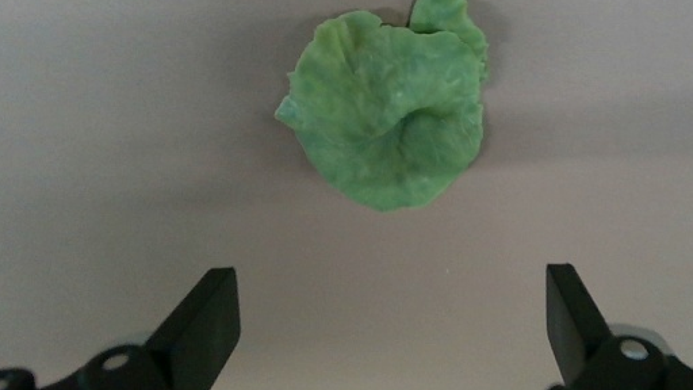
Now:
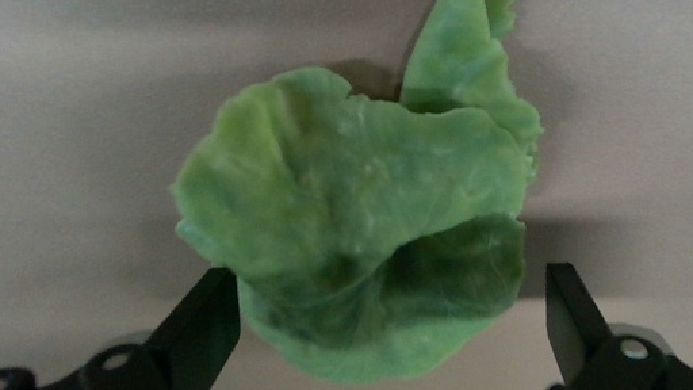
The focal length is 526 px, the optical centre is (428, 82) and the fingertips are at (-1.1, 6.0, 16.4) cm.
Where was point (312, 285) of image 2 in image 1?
[361, 130]
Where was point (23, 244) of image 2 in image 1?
[177, 122]
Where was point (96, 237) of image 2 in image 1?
[221, 118]
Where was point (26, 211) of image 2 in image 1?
[180, 102]
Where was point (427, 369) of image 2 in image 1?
[426, 201]
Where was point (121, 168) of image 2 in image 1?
[239, 75]
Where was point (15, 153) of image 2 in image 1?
[176, 67]
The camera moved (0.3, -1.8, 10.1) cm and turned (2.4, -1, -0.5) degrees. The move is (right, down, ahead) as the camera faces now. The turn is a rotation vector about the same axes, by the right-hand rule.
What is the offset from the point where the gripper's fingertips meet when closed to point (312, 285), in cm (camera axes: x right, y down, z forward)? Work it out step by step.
Match in image 1: (361, 130)
Lens distortion: small
With the camera's turn undone = (361, 130) rotated by (-2.4, 1, 0.5) degrees = (370, 152)
Parallax in y = 152 - 285 = -133 px
Pixels from centre = 152 - 82 = 70 px
Depth = (focal length * move down - pixels from centre * move ahead) / parallax = (526 * (-1.8) - 70 * 10.1) / (-133) = (-946.8 - 707) / (-133) = -1653.8 / (-133) = 12.4 cm
Right of the camera = (x - centre x) * depth / focal length = (312 - 428) * 12.4 / 526 = -2.7 cm
Down from the camera = (y - centre y) * depth / focal length = (285 - 82) * 12.4 / 526 = 4.8 cm
Offset = (right, down, depth) - fingertips = (-2.7, 4.8, 12.4) - (-1.1, 6.0, 16.4) = (-1.6, -1.2, -4.0) cm
If I closed now, would that point be between the fingertips? maybe
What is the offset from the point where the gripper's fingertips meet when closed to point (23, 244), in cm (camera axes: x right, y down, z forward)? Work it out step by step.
Match in image 1: (177, 122)
Lens distortion: small
With the camera's turn undone = (177, 122) rotated by (-2.4, 1, 0.5) degrees = (187, 142)
Parallax in x = 187 - 23 = 164 px
Pixels from centre = 187 - 428 = -241 px
Depth = (focal length * move right - pixels from centre * move ahead) / parallax = (526 * 0.3 - (-241) * 10.1) / 164 = (157.8 - (-2434.1)) / 164 = 2591.9 / 164 = 15.8 cm
Right of the camera = (x - centre x) * depth / focal length = (23 - 428) * 15.8 / 526 = -12.2 cm
Down from the camera = (y - centre y) * depth / focal length = (244 - 82) * 15.8 / 526 = 4.9 cm
Offset = (right, down, depth) - fingertips = (-12.2, 4.9, 15.8) - (-1.1, 6.0, 16.4) = (-11.1, -1.1, -0.6) cm
If I closed now, would that point be between the fingertips? no
